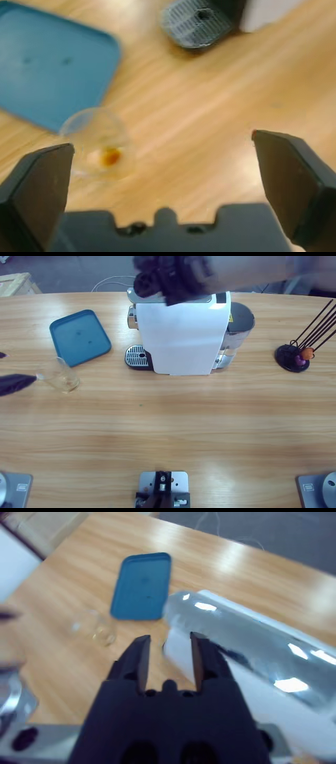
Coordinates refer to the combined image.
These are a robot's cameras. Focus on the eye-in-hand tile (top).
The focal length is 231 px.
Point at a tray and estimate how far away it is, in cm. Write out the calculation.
Position in the image: (35, 63)
Opposite edges: (13, 115), (56, 16)
Size in the image = √((56 - 13)² + (115 - 16)²) = 108 px
Real size ≈ 16.9 cm
Depth = focal length · real size / size in the image = 231 · 16.9 / 108 = 36.1 cm
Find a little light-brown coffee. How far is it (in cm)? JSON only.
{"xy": [110, 156], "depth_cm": 31.6}
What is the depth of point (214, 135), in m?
0.32
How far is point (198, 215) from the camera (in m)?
0.30
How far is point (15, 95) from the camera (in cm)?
34.0
